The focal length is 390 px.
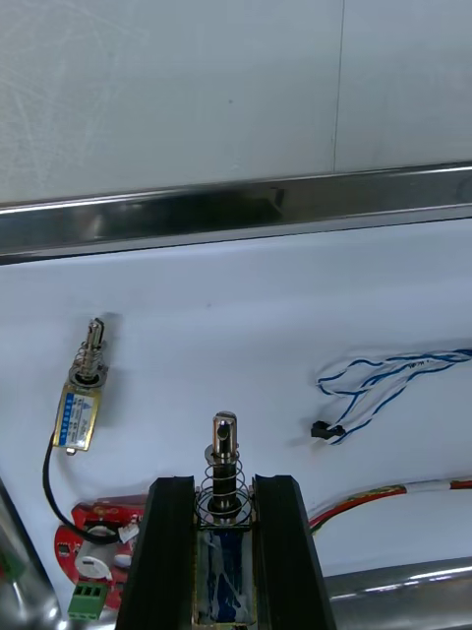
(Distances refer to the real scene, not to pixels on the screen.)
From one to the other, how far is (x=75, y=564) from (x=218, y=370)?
134 millimetres

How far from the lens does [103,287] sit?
5.29 inches

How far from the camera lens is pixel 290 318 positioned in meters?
0.15

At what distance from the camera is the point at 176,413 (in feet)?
0.53

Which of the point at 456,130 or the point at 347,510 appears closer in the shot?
the point at 456,130

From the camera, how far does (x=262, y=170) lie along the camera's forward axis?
0.409 ft

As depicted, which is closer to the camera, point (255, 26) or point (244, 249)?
point (255, 26)

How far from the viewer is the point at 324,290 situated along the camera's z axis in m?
0.14

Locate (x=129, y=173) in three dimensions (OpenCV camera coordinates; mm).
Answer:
(-30, -41, 121)

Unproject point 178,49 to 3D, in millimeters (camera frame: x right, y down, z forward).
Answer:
(-14, -72, 108)

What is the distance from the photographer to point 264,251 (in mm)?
136

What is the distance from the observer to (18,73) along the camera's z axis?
0.11 meters

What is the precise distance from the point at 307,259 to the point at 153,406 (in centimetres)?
8.4

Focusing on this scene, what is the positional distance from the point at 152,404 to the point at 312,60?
5.24 inches

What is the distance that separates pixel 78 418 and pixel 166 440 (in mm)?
44

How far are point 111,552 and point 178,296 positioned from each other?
5.44 inches

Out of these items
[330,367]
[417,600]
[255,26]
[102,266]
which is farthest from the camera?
[417,600]

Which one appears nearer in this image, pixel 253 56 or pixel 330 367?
pixel 253 56

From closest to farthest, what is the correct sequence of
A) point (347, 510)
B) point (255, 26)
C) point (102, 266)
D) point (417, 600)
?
point (255, 26) < point (102, 266) < point (347, 510) < point (417, 600)

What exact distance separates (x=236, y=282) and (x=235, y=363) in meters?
0.04

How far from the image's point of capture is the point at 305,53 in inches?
4.41

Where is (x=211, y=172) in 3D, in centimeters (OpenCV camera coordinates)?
(-0.5, -4.2, 12.3)

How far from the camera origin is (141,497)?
0.18 m
